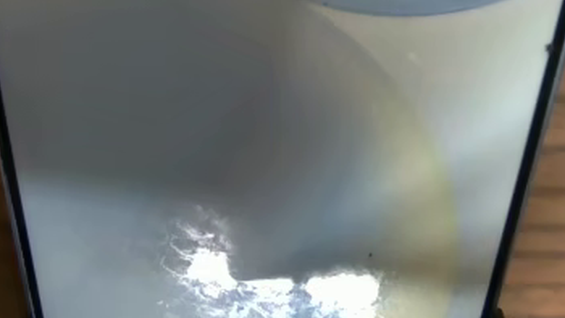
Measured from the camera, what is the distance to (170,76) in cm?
6.8

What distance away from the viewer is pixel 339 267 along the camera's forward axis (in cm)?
8.0

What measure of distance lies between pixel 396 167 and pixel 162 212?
3.4cm

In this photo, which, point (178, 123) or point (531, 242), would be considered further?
point (531, 242)

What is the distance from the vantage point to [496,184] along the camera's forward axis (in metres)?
0.076

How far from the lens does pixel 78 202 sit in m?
0.074

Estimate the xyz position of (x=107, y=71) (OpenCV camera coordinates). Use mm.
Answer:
(-23, -11, 67)

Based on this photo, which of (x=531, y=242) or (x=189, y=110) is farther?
(x=531, y=242)

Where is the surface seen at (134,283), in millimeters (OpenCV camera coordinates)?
(-23, 19, 79)

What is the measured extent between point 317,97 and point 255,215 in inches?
0.76

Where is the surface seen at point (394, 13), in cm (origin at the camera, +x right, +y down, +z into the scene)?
(1.4, -1.8, 6.6)

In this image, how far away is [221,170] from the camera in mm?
73

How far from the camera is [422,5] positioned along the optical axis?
6.6 cm

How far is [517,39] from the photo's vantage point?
2.69 inches

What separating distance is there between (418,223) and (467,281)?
0.046 feet

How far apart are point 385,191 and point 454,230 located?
13mm

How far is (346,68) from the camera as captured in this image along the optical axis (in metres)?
0.068

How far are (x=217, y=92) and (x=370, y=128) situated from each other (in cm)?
2.1

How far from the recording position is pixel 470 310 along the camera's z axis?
8.5 cm

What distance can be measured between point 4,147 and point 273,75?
38 mm
